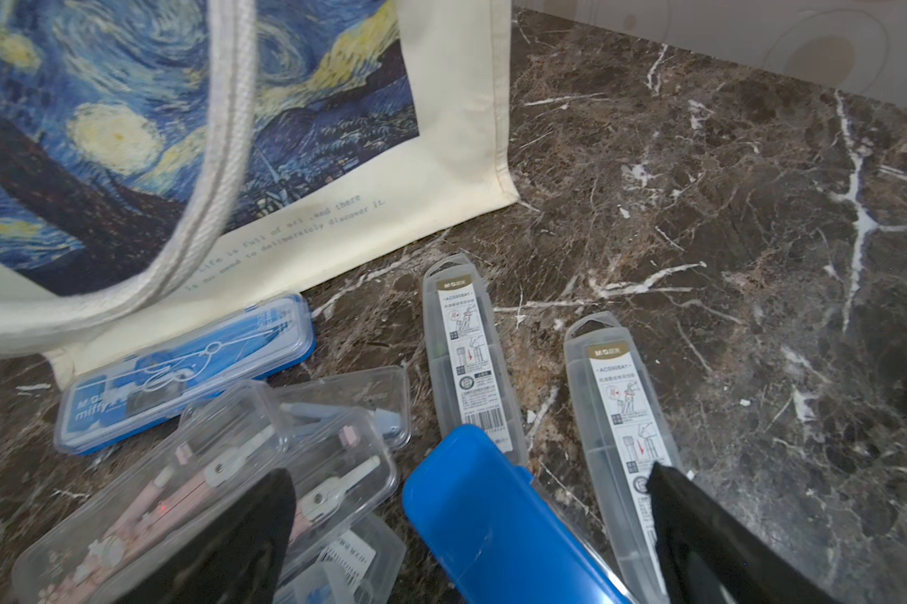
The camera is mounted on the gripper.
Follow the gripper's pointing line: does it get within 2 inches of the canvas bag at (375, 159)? No.
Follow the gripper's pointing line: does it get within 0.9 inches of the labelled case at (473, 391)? No.
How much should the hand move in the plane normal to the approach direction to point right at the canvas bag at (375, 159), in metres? Left: 0.067 metres; up: 0.051 metres.
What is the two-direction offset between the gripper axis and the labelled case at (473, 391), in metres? Right: 0.001 metres; down: 0.055 metres.
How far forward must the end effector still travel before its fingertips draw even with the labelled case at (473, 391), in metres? 0.095 metres.
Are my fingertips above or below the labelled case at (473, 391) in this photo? Below.
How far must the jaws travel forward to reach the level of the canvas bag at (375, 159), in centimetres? 19.6 centimetres.
